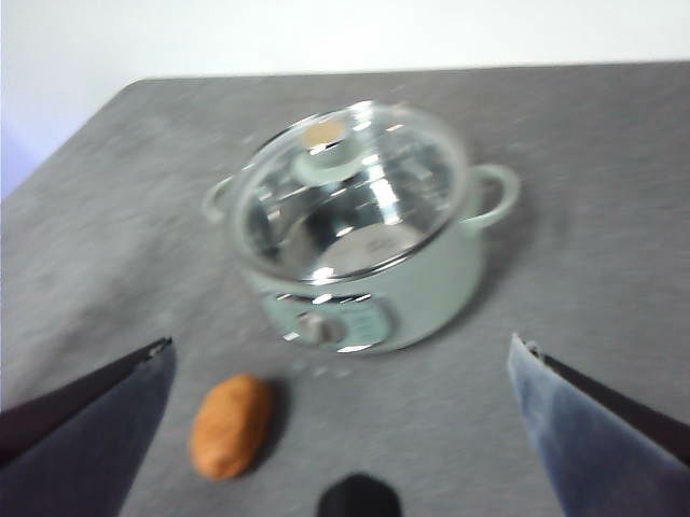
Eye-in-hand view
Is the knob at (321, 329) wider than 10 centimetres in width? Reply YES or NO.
NO.
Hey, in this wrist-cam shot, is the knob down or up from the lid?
Down.
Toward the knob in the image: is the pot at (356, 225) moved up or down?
Down.
